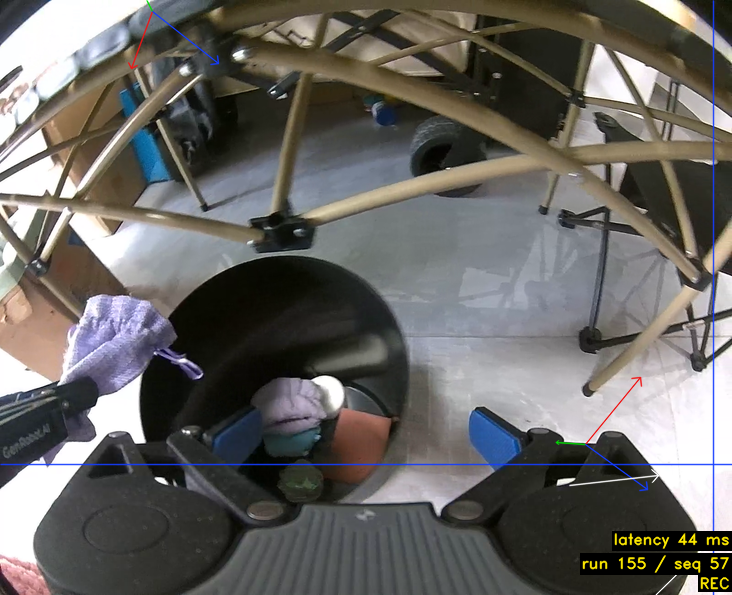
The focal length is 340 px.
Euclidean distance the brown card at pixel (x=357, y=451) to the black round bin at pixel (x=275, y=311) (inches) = 8.5
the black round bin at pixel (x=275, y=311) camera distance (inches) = 13.7
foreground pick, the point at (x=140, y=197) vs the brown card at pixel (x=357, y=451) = brown card at pixel (x=357, y=451)
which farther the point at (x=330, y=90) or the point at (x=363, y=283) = point at (x=330, y=90)
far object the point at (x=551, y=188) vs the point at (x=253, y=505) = point at (x=551, y=188)
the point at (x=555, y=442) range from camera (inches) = 3.2
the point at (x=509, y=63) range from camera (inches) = 17.9
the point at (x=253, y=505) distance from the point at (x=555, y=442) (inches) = 3.1
